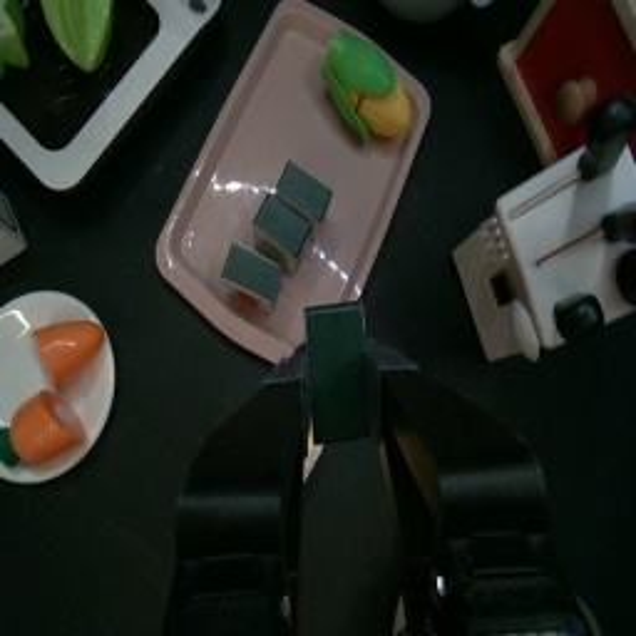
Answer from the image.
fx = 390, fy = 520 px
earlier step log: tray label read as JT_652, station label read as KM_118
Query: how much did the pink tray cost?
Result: can't tell from the photo
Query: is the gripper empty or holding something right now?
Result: holding something
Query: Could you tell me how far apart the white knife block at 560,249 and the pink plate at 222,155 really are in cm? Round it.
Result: around 25 cm
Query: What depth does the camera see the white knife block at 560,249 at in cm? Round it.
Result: around 21 cm
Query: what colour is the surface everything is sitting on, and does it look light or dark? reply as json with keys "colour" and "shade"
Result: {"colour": "black", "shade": "dark"}
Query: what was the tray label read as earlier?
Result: the tray label was read as JT_652.
